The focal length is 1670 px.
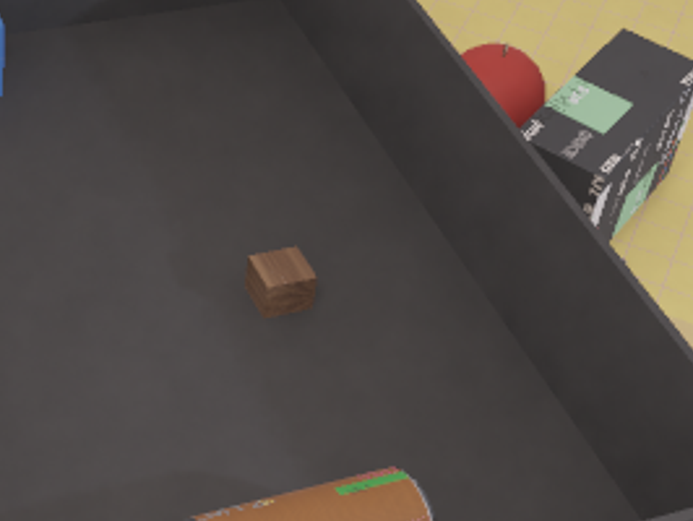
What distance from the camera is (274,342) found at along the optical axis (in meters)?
1.004

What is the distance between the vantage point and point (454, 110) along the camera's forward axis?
3.458 feet

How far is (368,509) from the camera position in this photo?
0.839m

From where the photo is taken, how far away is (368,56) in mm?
1149

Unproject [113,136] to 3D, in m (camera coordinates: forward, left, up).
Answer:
(1.121, 0.157, 0.084)

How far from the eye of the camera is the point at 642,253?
1121 mm

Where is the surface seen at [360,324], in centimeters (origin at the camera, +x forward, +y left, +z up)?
(102.7, -0.9, -3.9)

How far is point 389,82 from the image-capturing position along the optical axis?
1128 mm

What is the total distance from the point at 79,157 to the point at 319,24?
0.219 metres

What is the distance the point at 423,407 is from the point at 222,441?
0.123 m

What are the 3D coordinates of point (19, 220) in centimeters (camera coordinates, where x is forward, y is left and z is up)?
(104.7, 20.7, 2.5)

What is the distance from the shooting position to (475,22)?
50.78 inches

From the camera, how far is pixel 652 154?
3.632 ft

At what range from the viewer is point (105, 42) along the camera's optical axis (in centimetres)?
119.6
